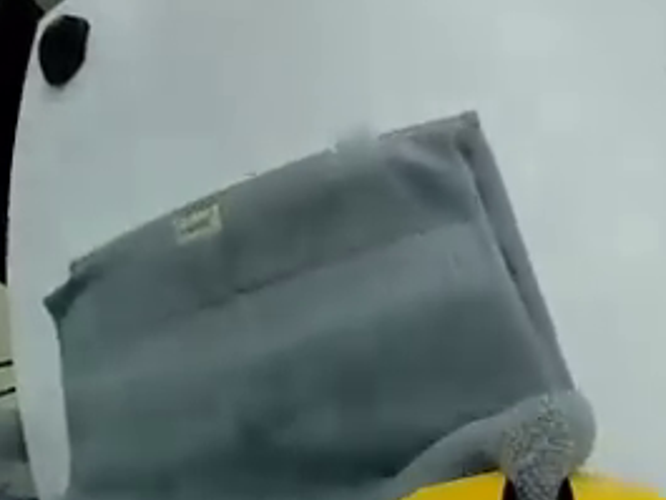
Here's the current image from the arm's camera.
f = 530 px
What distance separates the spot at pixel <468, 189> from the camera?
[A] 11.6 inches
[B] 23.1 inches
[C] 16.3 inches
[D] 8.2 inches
A

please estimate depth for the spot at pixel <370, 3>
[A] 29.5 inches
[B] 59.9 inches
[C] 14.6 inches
C

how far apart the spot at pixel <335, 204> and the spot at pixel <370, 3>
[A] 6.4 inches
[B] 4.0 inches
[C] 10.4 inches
A

